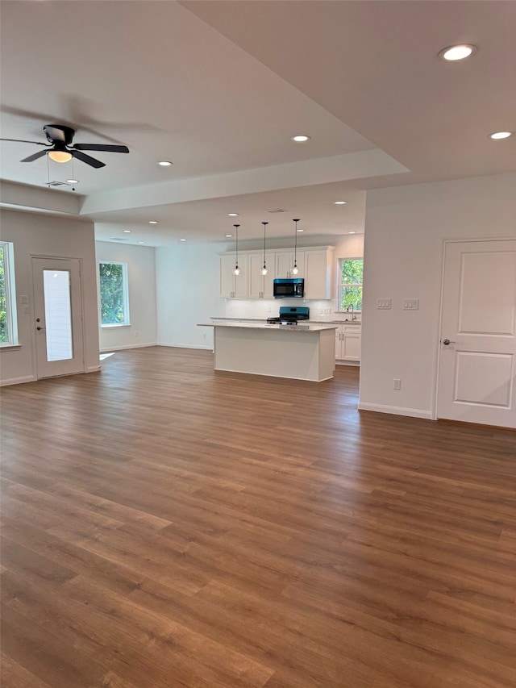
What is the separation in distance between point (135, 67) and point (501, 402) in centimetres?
458

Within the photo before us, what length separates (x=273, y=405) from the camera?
223 inches

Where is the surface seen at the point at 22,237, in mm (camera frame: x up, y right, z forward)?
(1665, -3677, 6887)

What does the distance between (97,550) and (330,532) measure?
135 cm

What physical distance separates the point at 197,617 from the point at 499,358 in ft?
13.4

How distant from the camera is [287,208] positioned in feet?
20.6

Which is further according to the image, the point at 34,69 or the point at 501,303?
the point at 501,303

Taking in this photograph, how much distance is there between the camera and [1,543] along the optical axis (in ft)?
8.32

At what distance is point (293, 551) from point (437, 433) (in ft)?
8.83

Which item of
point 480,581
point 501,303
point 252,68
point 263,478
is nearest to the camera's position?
point 480,581

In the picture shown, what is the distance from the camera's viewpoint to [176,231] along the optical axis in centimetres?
866

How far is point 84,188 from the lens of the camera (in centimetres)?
641

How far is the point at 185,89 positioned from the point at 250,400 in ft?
12.5

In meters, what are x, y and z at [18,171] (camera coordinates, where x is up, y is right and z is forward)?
(2.13, -2.96, 5.44)

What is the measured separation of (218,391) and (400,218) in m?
3.36

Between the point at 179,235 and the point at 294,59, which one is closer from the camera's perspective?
the point at 294,59

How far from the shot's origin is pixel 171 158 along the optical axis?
4.81 meters

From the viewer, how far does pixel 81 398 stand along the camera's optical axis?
600 cm

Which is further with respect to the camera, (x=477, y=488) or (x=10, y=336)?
(x=10, y=336)

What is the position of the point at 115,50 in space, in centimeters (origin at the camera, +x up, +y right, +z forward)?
(177, -86, 266)

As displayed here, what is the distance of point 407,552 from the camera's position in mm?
2451

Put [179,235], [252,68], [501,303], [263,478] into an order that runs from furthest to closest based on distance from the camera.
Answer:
[179,235] > [501,303] > [263,478] > [252,68]

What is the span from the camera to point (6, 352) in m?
6.80
